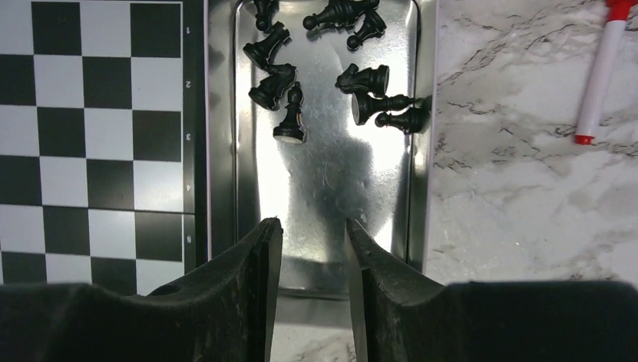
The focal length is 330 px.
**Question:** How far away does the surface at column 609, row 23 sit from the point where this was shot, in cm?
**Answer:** Roughly 19.0 cm.

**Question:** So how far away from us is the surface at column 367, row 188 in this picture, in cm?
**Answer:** 21.5 cm or so.

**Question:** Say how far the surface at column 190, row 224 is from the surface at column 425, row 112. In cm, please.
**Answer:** Around 15.9 cm, point to point.

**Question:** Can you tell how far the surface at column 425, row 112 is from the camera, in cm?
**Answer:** About 18.9 cm.

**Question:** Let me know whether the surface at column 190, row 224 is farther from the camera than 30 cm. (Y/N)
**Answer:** N

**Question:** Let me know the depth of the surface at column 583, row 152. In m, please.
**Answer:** Somewhere near 0.204 m.

